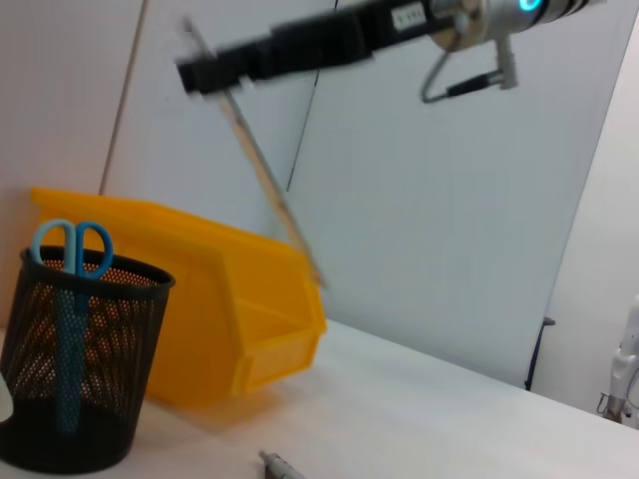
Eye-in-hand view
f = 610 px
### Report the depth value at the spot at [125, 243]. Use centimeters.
Roughly 44 cm.

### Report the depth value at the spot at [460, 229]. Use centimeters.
Roughly 83 cm.

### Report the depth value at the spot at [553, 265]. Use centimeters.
Roughly 78 cm.

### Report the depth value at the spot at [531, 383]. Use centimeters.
Roughly 253 cm.

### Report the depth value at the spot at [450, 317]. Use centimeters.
Roughly 83 cm.

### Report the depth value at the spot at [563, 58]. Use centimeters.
Roughly 78 cm.

